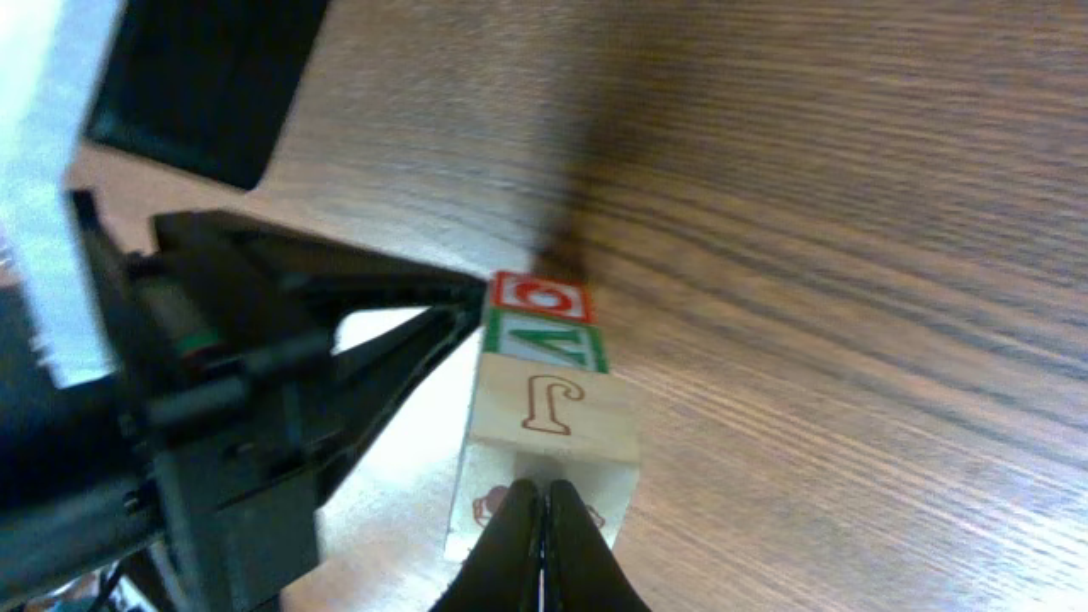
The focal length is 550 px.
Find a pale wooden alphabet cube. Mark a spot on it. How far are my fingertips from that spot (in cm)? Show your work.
Where the fingertips would meet: at (538, 506), depth ≈ 9.5 cm
Pale wooden alphabet cube: at (553, 422), depth ≈ 10.2 cm
Forward = object depth − fingertip depth = 10.2 − 9.5 = 0.7 cm
Right of the fingertips ≈ 0.3 cm
Down from the fingertips ≈ -1.3 cm
Straight-line distance = √(forward² + right² + down²) = √(0.7² + 0.3² + (-1.3)²) = 1.5 cm
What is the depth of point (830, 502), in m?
0.150
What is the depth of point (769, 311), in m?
0.148
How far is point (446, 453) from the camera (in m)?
0.229
